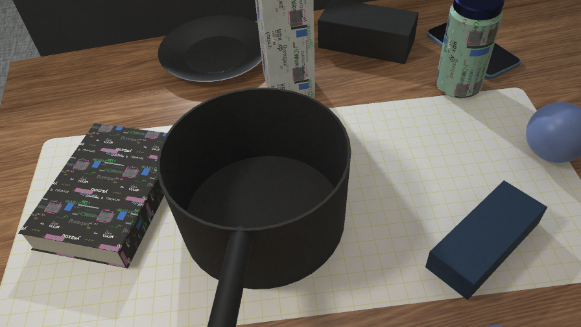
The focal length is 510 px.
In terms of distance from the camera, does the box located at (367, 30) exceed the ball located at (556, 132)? yes
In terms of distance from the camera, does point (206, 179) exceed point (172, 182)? yes
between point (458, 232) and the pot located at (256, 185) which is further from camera the pot located at (256, 185)
